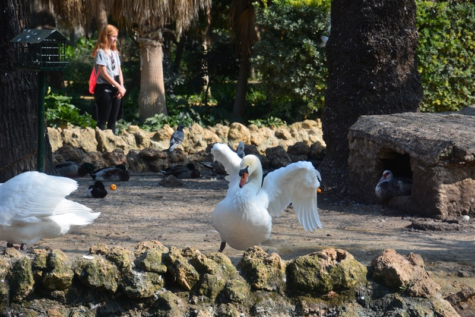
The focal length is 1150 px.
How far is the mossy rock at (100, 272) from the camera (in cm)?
734.2
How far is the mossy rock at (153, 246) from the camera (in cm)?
803.8
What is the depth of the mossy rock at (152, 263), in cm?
754.3
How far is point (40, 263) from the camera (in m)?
7.277
